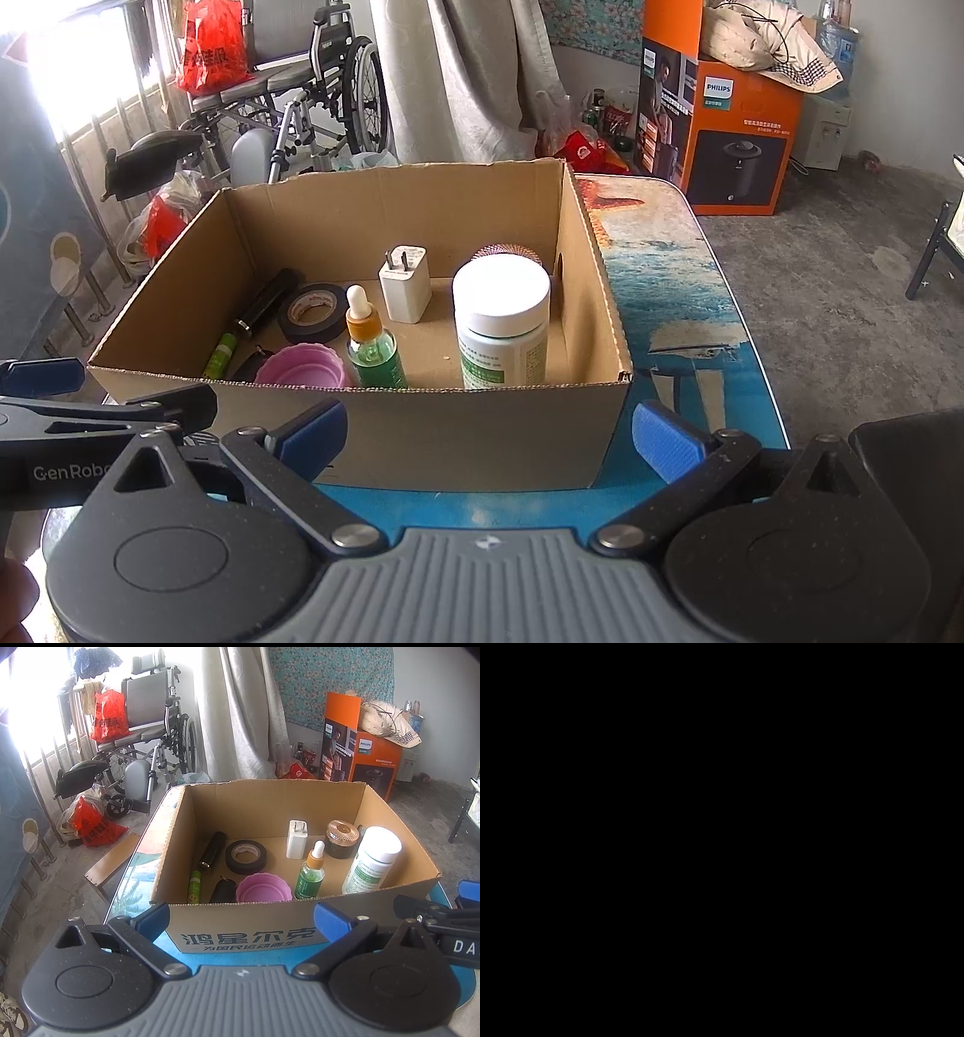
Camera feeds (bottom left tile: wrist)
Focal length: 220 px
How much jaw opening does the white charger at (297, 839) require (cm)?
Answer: The real width of the white charger at (297, 839) is roughly 3.0 cm.
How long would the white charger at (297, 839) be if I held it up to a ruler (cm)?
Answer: The longest side of the white charger at (297, 839) is approximately 6.3 cm.
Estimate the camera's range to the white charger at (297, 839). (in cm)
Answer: The distance between the camera and the white charger at (297, 839) comes out to 33.6 cm.
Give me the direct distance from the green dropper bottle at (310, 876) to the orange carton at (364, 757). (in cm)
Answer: The 3D distance between the green dropper bottle at (310, 876) and the orange carton at (364, 757) comes to 128.3 cm.
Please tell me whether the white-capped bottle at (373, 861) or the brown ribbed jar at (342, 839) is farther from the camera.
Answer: In terms of distance to the camera, between the white-capped bottle at (373, 861) and the brown ribbed jar at (342, 839) the larger belongs to the brown ribbed jar.
